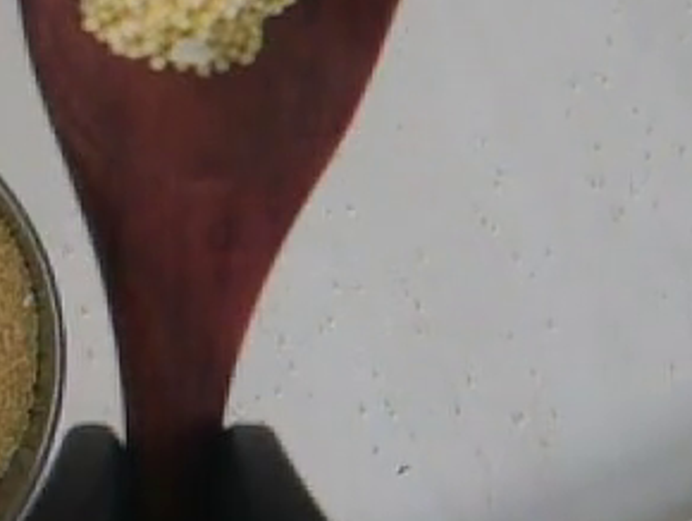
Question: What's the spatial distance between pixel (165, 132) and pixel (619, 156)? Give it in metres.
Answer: I get 0.343 m.

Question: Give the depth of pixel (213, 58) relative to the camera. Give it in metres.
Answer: Depth: 0.102 m.

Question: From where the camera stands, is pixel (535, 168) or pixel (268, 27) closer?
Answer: pixel (268, 27)

